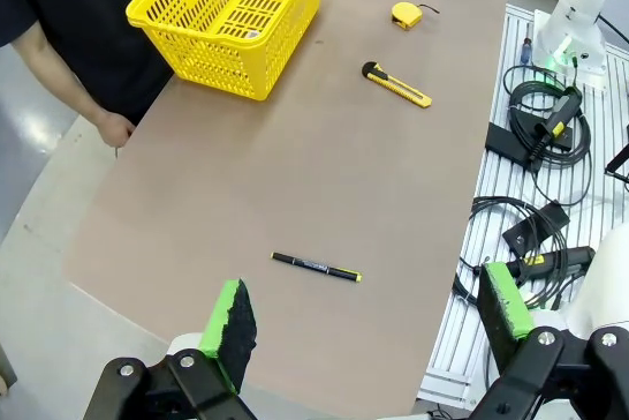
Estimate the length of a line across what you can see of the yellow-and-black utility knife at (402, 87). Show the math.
Physical span: about 14.3 cm
Edge pixels: (363, 66), (431, 103)
Span in the image = sqrt((431 - 363)^2 + (103 - 66)^2) = 77 px
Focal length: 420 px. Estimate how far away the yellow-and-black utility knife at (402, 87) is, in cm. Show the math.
Depth = focal length * physical span / span in the image = 420 * 14.3 / 77 = 78.0 cm
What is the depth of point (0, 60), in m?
2.049
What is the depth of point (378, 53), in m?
0.799
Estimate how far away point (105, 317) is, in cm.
134.0
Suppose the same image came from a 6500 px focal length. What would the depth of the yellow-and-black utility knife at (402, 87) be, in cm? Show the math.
Depth = focal length * physical span / span in the image = 6500 * 14.3 / 77 = 1207.1 cm
